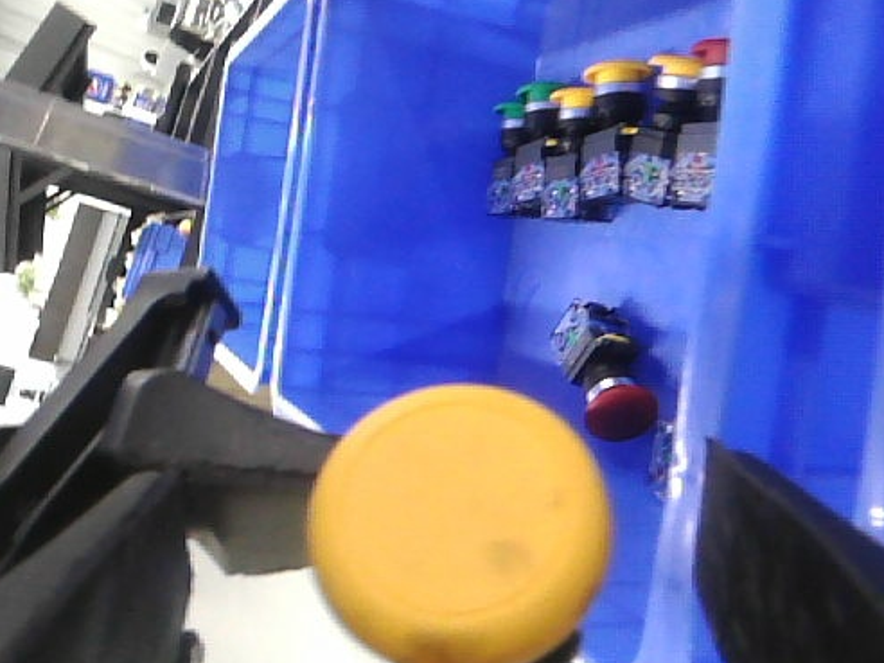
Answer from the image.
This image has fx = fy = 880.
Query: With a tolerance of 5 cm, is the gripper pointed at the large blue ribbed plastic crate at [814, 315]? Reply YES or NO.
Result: NO
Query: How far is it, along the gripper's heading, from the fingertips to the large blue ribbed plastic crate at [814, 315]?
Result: Roughly 8.9 cm ahead of the tips.
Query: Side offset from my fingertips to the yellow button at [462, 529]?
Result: My estimate is 0.2 cm right.
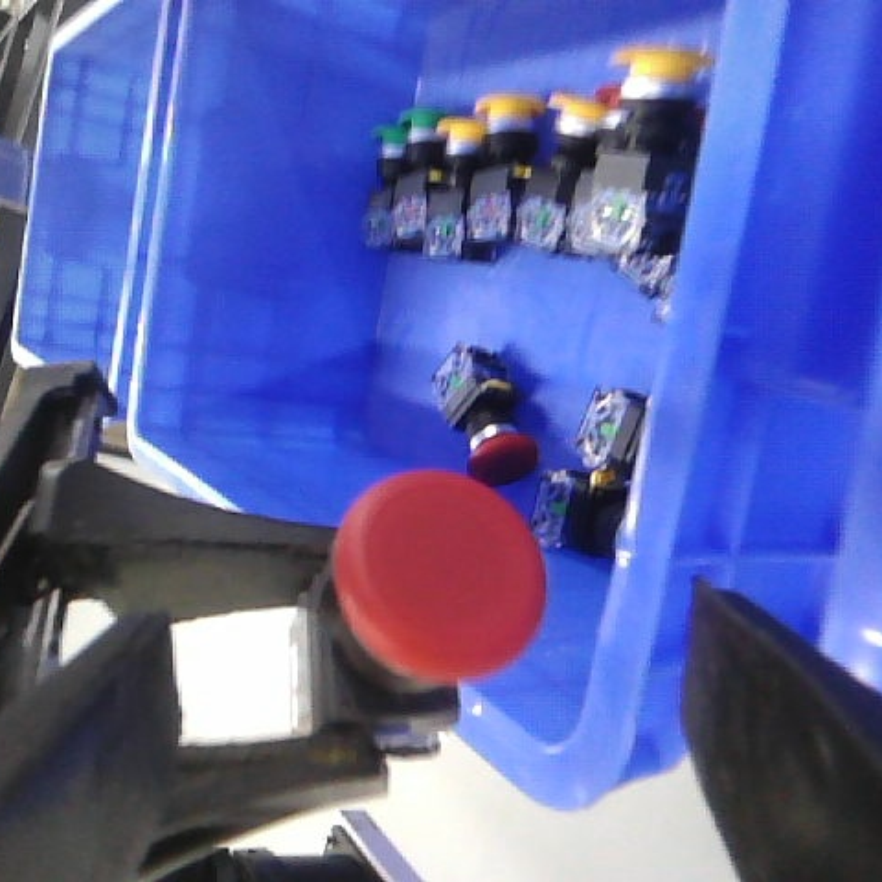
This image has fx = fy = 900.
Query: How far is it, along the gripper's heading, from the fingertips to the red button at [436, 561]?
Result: Roughly 4.3 cm ahead of the tips.
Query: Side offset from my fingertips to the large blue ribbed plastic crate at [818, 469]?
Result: My estimate is 10.1 cm right.
